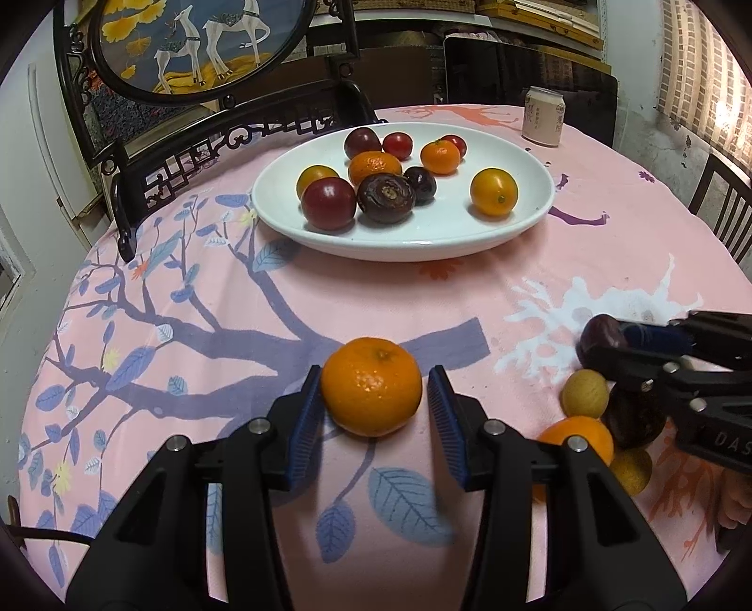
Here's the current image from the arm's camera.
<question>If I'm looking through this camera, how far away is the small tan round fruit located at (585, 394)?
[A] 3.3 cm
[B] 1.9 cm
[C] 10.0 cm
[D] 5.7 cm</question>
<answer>[C] 10.0 cm</answer>
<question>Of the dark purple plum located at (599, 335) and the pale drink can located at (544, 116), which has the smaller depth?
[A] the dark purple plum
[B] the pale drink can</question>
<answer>[A] the dark purple plum</answer>
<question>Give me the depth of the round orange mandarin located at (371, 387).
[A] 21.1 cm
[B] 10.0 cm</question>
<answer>[B] 10.0 cm</answer>
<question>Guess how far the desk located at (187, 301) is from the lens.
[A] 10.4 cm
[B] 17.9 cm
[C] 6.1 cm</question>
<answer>[B] 17.9 cm</answer>
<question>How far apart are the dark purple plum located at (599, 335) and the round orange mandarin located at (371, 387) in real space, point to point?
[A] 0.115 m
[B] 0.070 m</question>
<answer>[A] 0.115 m</answer>
